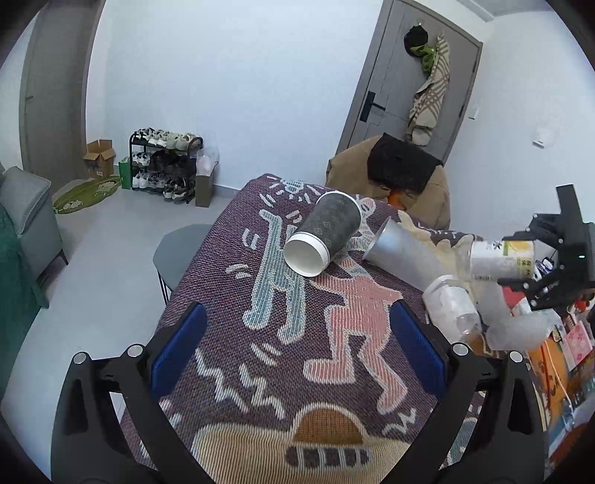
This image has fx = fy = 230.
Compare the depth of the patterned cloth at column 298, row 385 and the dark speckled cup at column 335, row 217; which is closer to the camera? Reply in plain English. The nearer to the camera, of the patterned cloth at column 298, row 385 and the dark speckled cup at column 335, row 217, is the patterned cloth.
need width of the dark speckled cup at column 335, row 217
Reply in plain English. To fit around the dark speckled cup at column 335, row 217, the fingers should spread 6.6 centimetres.
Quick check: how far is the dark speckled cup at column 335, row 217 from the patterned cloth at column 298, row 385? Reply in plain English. The patterned cloth at column 298, row 385 lies at a distance from the dark speckled cup at column 335, row 217 of about 22.9 centimetres.
